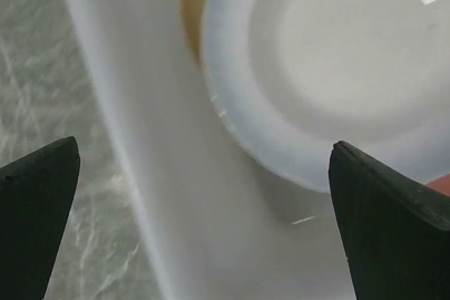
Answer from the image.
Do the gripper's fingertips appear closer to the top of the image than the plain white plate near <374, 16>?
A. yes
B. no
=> B
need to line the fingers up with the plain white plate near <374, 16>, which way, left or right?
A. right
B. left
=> A
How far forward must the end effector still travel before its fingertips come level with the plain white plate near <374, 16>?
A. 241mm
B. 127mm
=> B
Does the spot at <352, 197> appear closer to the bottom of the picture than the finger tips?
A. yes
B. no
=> A
